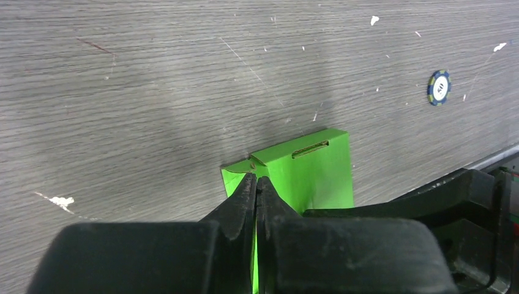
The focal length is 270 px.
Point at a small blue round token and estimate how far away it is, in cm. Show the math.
Location: (440, 85)
Opposite edges: (439, 70), (439, 105)
Apparent size = 105 - 70 = 35 px
Real size: about 3.9 cm
Depth = focal length * real size / apparent size = 270 * 3.9 / 35 = 30.1 cm
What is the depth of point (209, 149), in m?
0.19
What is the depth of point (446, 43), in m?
0.29
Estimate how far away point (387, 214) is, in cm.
16.0
